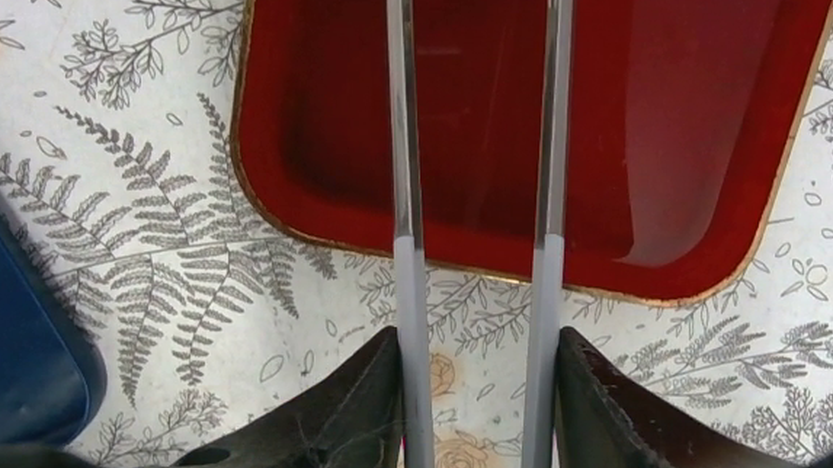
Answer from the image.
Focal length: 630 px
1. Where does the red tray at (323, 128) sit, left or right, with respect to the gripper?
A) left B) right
A
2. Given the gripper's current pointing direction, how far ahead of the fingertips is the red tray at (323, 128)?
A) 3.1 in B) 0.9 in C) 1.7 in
A
